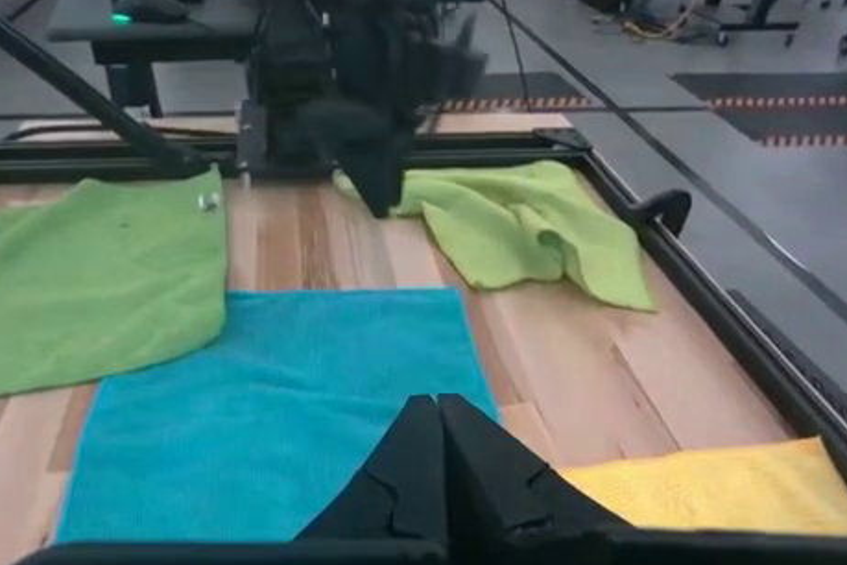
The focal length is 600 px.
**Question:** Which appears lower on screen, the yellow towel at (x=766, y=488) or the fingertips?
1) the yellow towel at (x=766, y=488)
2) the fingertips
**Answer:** 1

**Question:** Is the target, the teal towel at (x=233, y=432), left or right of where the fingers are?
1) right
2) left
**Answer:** 2

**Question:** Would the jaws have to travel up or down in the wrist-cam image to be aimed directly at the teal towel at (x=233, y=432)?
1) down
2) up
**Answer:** 1

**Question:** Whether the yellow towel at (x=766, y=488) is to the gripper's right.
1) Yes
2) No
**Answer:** 1

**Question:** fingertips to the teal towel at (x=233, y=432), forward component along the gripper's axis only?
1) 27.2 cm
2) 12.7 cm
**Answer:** 1

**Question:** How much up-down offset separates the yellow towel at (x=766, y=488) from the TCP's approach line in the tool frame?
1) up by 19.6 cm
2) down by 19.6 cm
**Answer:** 2

